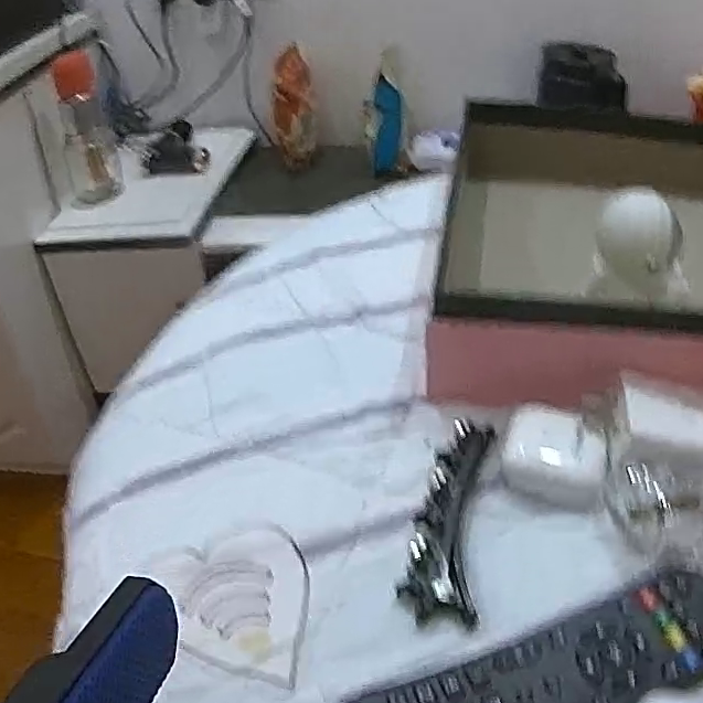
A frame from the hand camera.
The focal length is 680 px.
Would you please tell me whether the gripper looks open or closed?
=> Only one dark blue-and-black finger is clearly in view, so I can't tell whether the gripper is open or closed.
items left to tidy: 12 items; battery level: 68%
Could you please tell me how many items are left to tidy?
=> 12 items
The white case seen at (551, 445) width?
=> 44 mm
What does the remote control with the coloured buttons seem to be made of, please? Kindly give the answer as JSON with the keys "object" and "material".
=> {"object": "remote control", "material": "plastic"}
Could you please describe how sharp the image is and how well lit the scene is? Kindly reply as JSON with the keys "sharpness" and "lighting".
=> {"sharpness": "somewhat blurry", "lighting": "adequately bright"}
